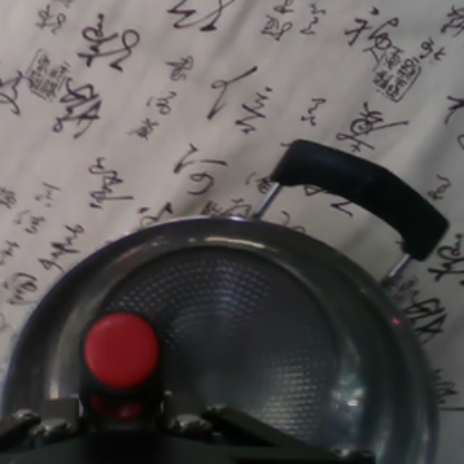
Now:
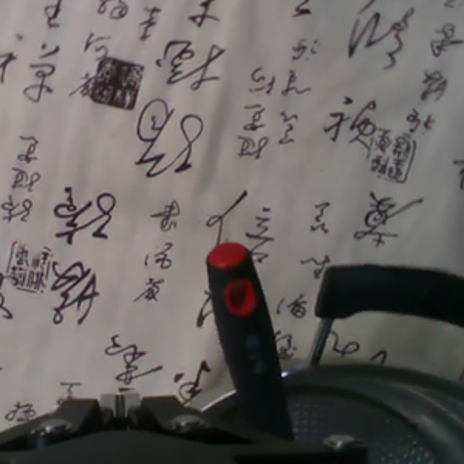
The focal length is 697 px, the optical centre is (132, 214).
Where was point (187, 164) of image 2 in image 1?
[213, 26]
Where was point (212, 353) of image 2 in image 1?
[179, 199]
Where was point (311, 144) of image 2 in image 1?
[329, 42]
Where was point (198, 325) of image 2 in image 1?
[175, 171]
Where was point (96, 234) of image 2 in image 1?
[113, 64]
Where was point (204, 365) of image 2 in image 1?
[168, 207]
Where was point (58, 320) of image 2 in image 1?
[57, 129]
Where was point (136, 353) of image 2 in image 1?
[115, 179]
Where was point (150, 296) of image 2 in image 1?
[143, 134]
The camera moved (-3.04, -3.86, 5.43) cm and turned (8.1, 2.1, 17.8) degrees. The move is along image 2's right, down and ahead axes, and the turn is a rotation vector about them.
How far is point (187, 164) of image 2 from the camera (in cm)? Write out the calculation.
Match in image 1: (213, 26)
Lens distortion: small
Corrected for the turn = (213, 26) rotated by (-8.1, -2.1, -17.8) degrees = (141, 116)
Shift in y = 116 - 164 = -48 px
Pixels from centre = 116 - 214 = -98 px
Depth = (focal length × move down - pixels from centre × move ahead) / shift = (697 × (-3.86) - (-98) × 5.43) / (-48) = (-2690.42 - (-532.14)) / (-48) = -2158.28 / (-48) = 45.0 cm
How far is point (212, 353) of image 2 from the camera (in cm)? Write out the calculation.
Match in image 1: (179, 199)
Lens distortion: small
Corrected for the turn = (179, 199) rotated by (-8.1, -2.1, -17.8) degrees = (162, 286)
Shift in y = 286 - 353 = -67 px
Pixels from centre = 286 - 214 = 72 px
Depth = (focal length × move down - pixels from centre × move ahead) / shift = (697 × (-3.86) - 72 × 5.43) / (-67) = (-2690.42 - 390.96) / (-67) = -3081.38 / (-67) = 46.0 cm
